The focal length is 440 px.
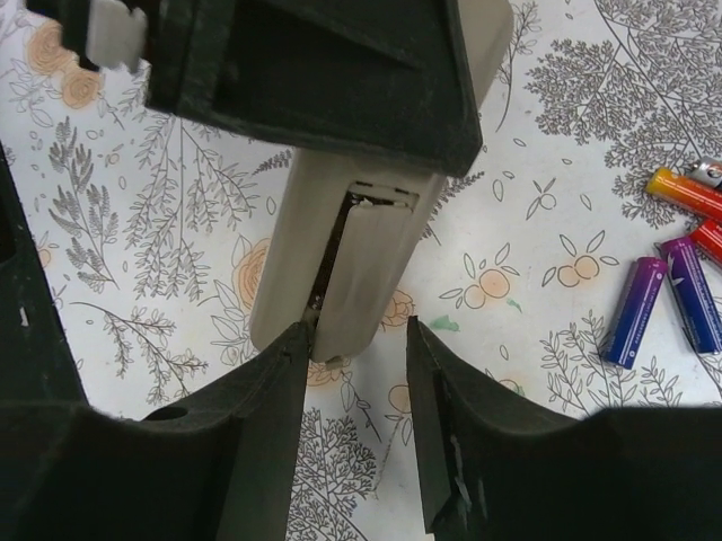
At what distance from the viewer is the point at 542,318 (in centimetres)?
17.8

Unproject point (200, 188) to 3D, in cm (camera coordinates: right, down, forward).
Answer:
(-8.2, -4.4, 22.6)

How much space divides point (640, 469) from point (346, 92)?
0.088 m

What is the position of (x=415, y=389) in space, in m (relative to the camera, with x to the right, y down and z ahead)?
(0.015, 0.032, 0.124)

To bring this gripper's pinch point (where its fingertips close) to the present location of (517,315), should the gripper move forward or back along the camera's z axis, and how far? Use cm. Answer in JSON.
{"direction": "forward", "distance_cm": 3.1}

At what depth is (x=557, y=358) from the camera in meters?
0.174

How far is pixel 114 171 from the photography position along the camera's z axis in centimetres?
24.1

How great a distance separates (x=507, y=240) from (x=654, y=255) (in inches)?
2.22

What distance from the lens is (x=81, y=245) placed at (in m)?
0.236

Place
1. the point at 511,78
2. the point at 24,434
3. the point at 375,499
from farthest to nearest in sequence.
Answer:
the point at 511,78
the point at 375,499
the point at 24,434

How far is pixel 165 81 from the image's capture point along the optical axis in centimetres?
7.1

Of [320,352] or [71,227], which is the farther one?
[71,227]

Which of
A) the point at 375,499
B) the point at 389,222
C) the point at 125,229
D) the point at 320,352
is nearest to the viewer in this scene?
the point at 389,222

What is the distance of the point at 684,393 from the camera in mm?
162

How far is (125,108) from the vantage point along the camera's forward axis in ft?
0.812

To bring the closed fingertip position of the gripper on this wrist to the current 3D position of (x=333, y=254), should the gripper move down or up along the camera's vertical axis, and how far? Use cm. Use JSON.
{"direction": "up", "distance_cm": 2.6}

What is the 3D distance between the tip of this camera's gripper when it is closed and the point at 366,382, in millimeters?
48

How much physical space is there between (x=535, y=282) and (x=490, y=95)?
8.8cm

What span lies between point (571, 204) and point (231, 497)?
173 millimetres

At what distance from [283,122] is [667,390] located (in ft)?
0.547

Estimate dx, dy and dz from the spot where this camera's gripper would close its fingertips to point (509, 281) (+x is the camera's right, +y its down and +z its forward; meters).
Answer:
(0.063, -0.017, 0.034)

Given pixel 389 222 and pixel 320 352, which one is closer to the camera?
pixel 389 222

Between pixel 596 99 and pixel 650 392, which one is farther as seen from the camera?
pixel 596 99

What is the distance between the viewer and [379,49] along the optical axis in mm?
92

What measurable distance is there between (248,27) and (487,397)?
8.3 centimetres

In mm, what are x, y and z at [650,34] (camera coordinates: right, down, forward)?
(125, -104, 189)

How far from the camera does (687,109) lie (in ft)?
0.591
